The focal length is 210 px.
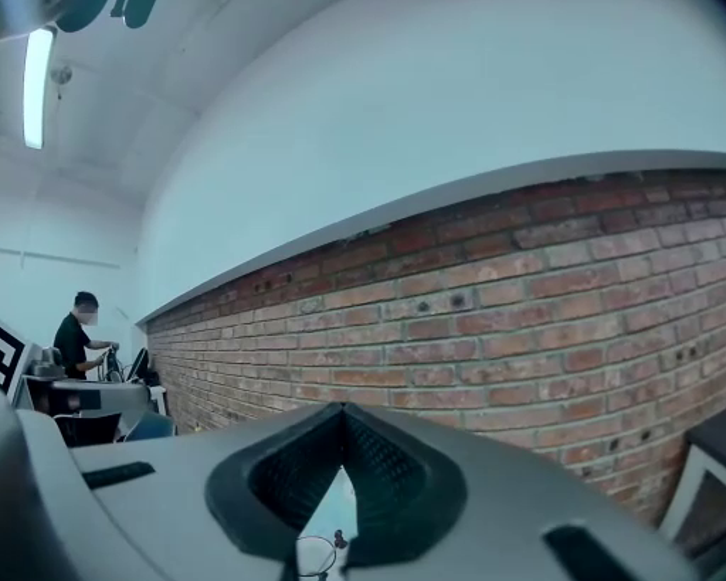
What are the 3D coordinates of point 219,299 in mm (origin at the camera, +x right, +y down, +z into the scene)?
(-735, 40, 953)

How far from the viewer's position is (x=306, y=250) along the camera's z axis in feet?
2.12

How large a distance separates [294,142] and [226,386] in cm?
109.4

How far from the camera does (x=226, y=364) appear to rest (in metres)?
0.88

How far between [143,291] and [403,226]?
7.701 ft

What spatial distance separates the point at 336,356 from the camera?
2.029 ft

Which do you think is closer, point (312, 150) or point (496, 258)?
point (496, 258)

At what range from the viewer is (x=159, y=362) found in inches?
56.78

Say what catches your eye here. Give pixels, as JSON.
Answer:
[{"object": "cup", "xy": [314, 557]}]

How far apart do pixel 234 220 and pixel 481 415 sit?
3.243 feet

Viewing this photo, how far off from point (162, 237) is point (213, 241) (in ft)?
3.38

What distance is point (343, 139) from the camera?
51.4 cm

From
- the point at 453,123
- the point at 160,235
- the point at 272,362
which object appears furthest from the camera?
the point at 160,235

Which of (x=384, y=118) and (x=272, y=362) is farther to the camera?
(x=272, y=362)

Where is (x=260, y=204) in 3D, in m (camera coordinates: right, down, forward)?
(-0.337, -0.292, 0.641)

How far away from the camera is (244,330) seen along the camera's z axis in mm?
829

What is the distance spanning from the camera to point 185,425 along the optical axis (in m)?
1.11

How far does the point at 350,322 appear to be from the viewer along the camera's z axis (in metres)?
0.61
